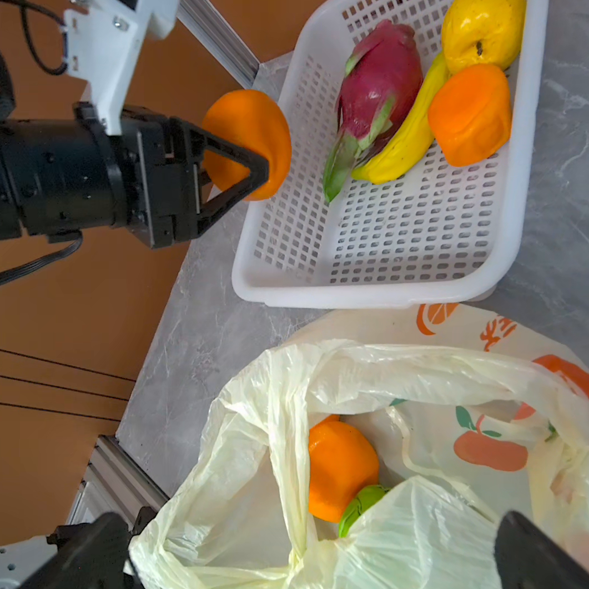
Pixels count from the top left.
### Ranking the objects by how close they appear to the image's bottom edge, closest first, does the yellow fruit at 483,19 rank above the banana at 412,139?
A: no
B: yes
A

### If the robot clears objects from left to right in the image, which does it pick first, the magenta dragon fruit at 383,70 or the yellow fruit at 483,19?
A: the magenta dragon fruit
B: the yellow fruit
A

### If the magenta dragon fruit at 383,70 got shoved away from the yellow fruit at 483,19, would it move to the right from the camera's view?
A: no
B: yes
A

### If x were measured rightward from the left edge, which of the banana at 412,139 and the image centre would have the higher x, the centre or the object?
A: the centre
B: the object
B

